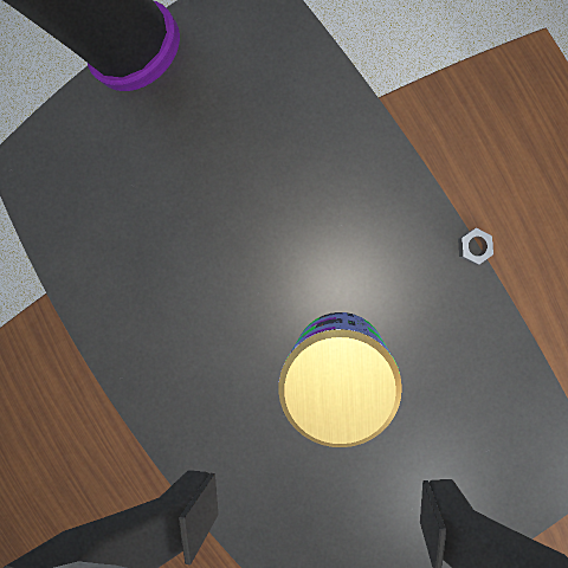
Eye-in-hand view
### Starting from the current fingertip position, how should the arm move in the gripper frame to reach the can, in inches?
right by 0.2 in, then up by 0.6 in, then forward by 4.8 in

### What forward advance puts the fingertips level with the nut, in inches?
8.8 in

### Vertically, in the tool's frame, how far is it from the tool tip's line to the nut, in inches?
up by 4.0 in

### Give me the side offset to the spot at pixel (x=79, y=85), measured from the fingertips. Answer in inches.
left by 9.7 in

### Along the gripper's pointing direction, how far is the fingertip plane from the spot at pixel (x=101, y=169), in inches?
8.8 in

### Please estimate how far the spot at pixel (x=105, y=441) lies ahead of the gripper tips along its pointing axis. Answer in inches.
9.1 in

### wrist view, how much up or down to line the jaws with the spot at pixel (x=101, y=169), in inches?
up by 6.8 in

